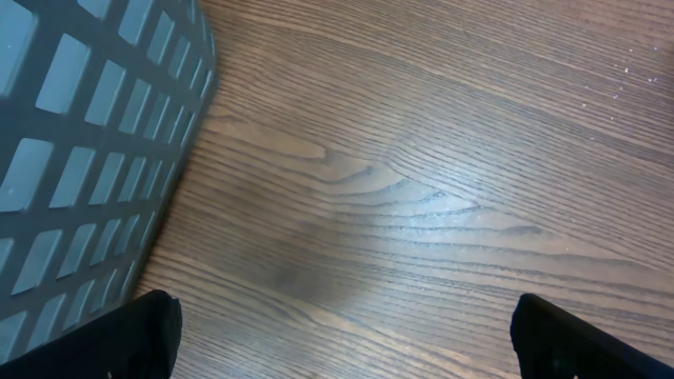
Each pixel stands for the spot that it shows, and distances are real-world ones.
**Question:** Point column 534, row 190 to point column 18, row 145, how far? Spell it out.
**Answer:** Thirty-one centimetres.

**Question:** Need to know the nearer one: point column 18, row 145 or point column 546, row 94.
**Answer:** Point column 18, row 145.

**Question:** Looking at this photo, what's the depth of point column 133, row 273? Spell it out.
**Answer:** Twenty-four centimetres.

